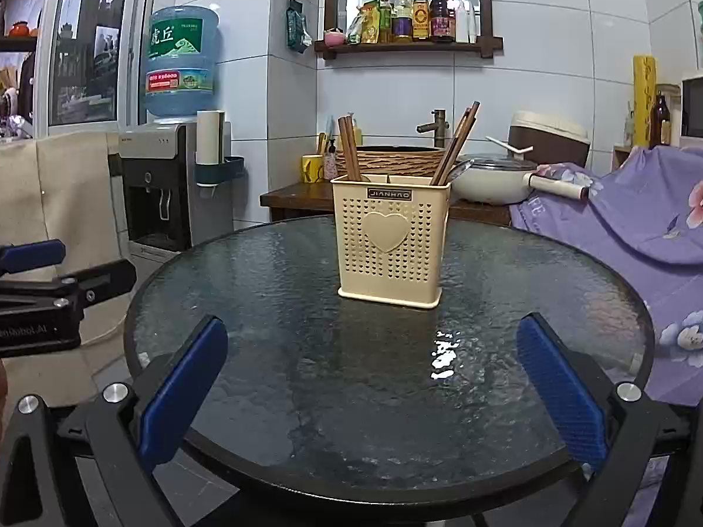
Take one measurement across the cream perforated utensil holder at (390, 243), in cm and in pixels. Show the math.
True size ≈ 13.4 cm
Opposite edges: (336, 234), (443, 244)
Size in the image = √((443 − 336)² + (244 − 234)²) = 107 px
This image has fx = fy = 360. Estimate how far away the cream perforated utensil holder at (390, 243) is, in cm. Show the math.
Distance = focal length × true size / size in the image = 360 × 13.4 / 107 = 45.1 cm
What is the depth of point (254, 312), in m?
0.425
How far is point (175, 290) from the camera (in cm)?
46.8
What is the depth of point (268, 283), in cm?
51.1
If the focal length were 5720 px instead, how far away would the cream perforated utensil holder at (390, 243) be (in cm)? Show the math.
Distance = focal length × true size / size in the image = 5720 × 13.4 / 107 = 716.3 cm
